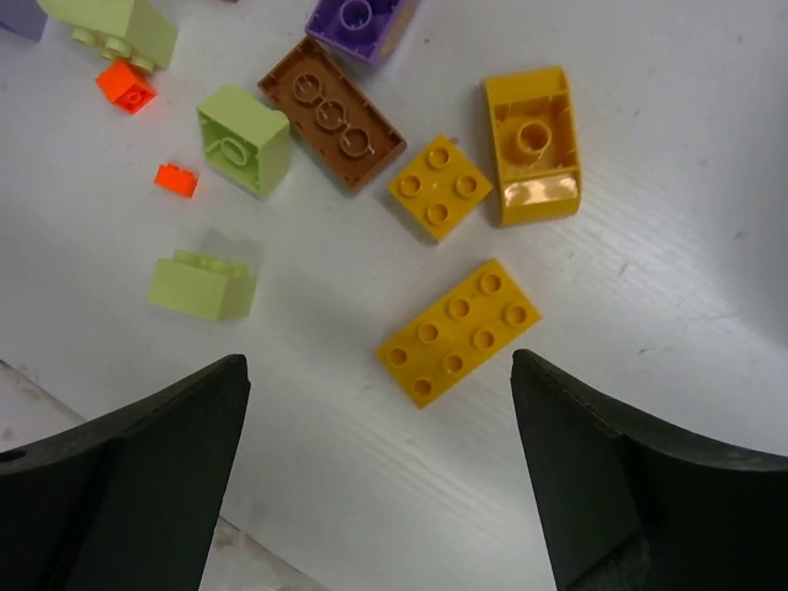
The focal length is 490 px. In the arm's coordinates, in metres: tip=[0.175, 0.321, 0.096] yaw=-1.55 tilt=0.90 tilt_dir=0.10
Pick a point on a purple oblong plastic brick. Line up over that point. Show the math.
Purple oblong plastic brick: at (362, 27)
Spot straight below the gripper: (397, 348)
Error right in the image ≈ -0.011 m
Error up in the image ≈ 0.130 m
Image right, in the arm's axes = (cos(yaw), sin(yaw)) = (cos(-1.55), sin(-1.55)) = (0.021, -1.000)
Image up, in the arm's axes = (-sin(yaw), cos(yaw)) = (1.000, 0.021)
Move = error right × image right + error up × image up = -0.011 × (0.021, -1.000) + 0.130 × (1.000, 0.021) = (0.130, 0.014) m
Target = tip + move = (0.175, 0.321) + (0.130, 0.014) = (0.305, 0.335) m
Distance to move = √(0.130² + 0.014²) = 0.131 m
Already lined up (within 0.02 m)? 0.131 ≥ 0.02, so no
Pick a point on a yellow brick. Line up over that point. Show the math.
Yellow brick: at (477, 319)
Spot straight below the gripper: (397, 348)
Error right in the image ≈ 0.033 m
Error up in the image ≈ 0.011 m
Image right, in the arm's axes = (cos(yaw), sin(yaw)) = (cos(-1.55), sin(-1.55)) = (0.021, -1.000)
Image up, in the arm's axes = (-sin(yaw), cos(yaw)) = (1.000, 0.021)
Move = error right × image right + error up × image up = 0.033 × (0.021, -1.000) + 0.011 × (1.000, 0.021) = (0.012, -0.033) m
Target = tip + move = (0.175, 0.321) + (0.012, -0.033) = (0.187, 0.288) m
Distance to move = √(0.012² + (-0.033)²) = 0.035 m
Already lined up (within 0.02 m)? 0.035 ≥ 0.02, so no
